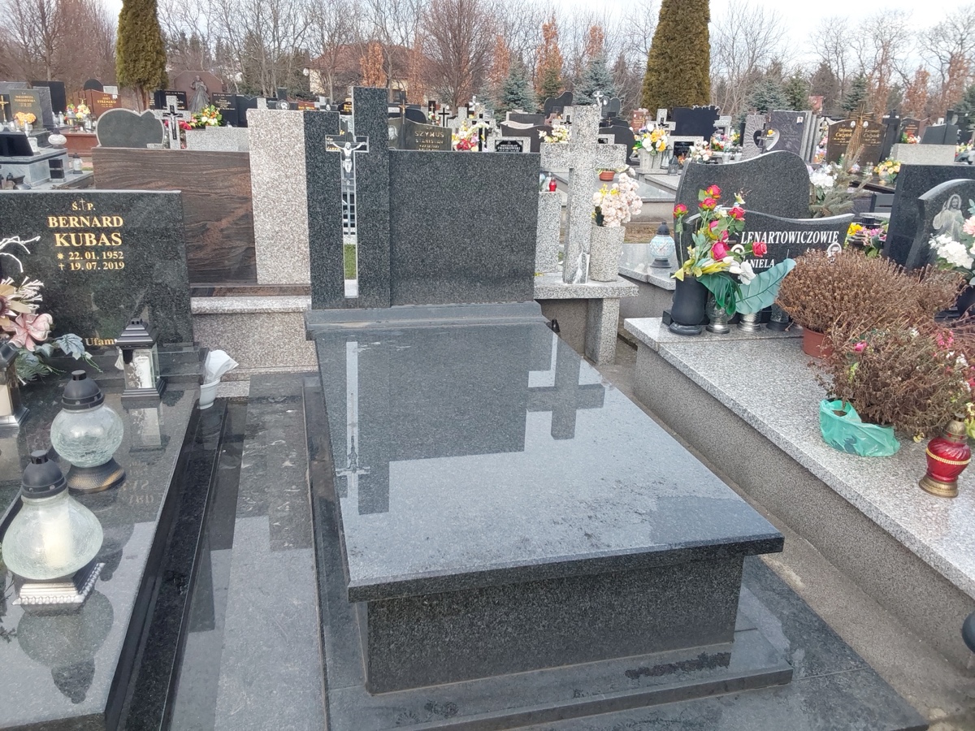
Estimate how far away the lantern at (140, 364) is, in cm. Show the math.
Endpoints: (134, 318), (144, 400)
Actual span ≈ 30.3 cm
Span in the image = √((144 - 134)² + (400 - 318)²) = 83 px
Focal length ≈ 790 px
Distance from the camera = focal length · actual span / span in the image = 790 · 30.3 / 83 = 288.4 cm
